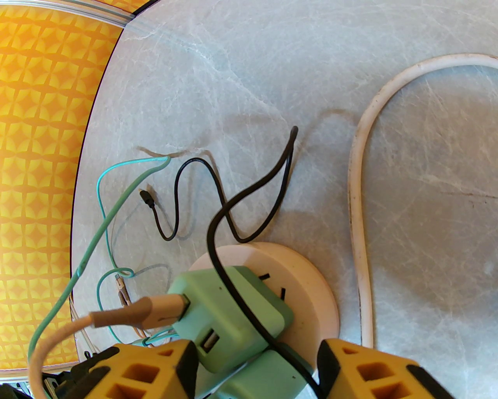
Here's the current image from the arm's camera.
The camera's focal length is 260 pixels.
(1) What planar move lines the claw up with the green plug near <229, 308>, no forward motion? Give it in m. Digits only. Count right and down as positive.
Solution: [-0.012, -0.003]
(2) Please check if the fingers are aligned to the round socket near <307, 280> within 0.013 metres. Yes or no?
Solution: no
